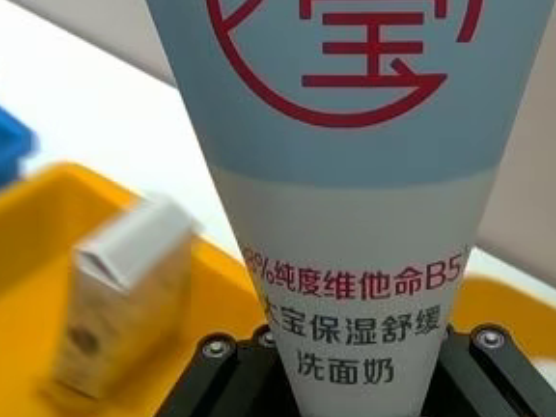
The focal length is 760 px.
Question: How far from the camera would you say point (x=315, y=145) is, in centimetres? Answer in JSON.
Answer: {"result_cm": 9.9}

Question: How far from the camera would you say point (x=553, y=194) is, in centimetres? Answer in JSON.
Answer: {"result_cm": 53.0}

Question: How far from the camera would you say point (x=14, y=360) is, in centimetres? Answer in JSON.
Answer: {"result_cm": 43.6}

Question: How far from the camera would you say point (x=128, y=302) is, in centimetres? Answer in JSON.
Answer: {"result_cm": 36.8}

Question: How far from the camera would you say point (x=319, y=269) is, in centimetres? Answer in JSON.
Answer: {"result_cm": 11.3}

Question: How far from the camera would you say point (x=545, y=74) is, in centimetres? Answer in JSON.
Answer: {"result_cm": 48.5}

